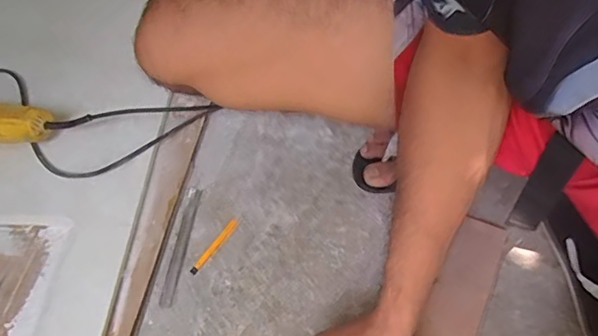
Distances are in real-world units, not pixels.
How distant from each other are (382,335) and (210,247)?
297mm

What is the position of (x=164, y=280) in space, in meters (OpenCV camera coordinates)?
(-0.173, 0.146, 0.646)

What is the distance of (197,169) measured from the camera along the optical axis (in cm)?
74.0

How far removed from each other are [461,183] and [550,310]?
28.5 centimetres

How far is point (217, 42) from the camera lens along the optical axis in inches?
17.76

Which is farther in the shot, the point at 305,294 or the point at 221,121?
the point at 221,121

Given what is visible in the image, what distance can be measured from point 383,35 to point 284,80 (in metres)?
0.099

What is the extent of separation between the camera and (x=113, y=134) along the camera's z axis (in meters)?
0.753

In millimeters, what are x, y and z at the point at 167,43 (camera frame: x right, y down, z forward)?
(-120, -114, 459)

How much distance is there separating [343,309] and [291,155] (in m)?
0.249

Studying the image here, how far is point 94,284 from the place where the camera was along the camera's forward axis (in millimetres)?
627

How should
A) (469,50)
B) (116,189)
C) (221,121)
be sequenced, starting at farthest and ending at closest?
(221,121) > (116,189) > (469,50)

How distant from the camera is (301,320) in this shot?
1.996 feet

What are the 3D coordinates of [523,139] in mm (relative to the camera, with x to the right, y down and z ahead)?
(216, -28, 481)

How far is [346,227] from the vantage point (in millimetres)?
666

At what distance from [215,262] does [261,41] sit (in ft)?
1.078

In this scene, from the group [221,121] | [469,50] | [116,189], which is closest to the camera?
[469,50]

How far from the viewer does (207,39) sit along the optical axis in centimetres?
45.0

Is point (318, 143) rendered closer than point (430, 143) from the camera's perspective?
No

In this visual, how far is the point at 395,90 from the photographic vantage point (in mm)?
475

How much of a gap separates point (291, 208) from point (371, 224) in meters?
0.113

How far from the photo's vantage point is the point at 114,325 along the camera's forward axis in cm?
60.8

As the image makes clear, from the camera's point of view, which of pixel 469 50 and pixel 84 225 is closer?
pixel 469 50
